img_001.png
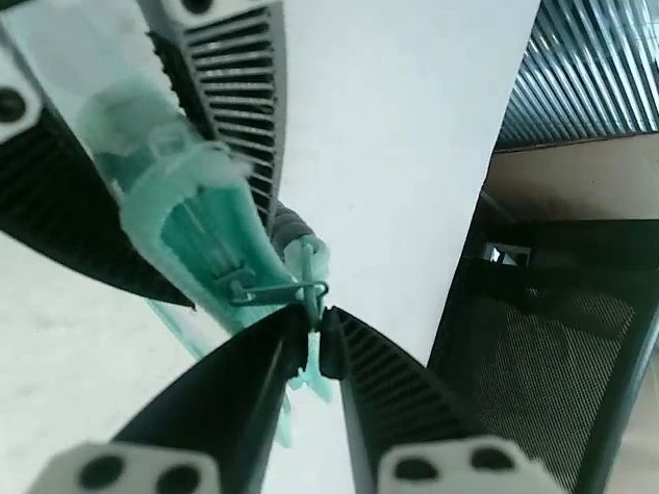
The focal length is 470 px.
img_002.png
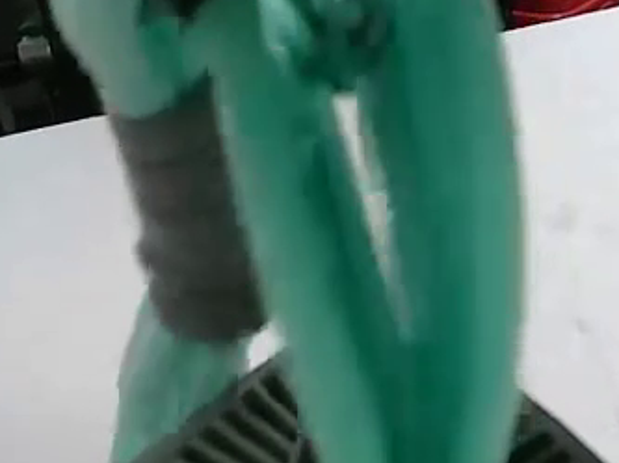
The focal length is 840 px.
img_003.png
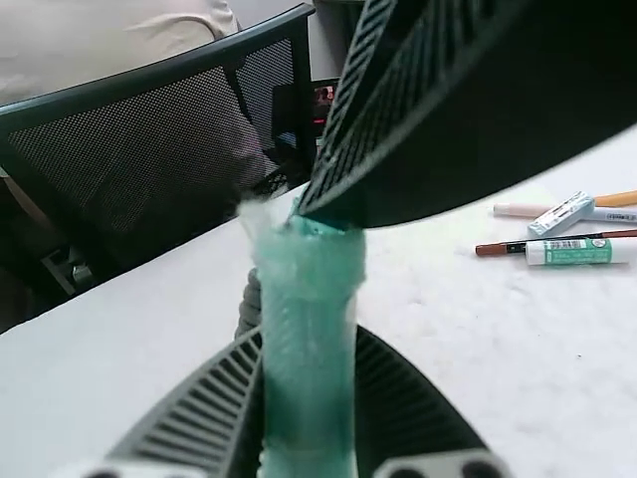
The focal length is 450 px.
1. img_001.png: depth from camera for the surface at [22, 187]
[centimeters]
10.1
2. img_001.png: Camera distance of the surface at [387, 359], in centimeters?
11.1
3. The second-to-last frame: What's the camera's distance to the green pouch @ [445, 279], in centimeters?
8.8
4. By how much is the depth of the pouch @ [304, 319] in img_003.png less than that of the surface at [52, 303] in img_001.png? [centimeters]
17.1
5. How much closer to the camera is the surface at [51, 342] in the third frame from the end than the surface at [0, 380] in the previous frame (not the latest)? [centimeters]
6.4
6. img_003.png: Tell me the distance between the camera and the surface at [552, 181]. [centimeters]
47.2
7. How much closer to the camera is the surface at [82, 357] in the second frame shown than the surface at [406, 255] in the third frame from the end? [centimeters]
13.4
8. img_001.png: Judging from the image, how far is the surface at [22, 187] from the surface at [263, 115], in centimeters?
5.4
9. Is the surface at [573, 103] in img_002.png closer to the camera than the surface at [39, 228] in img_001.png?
nope
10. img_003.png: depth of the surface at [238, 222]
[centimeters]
55.9
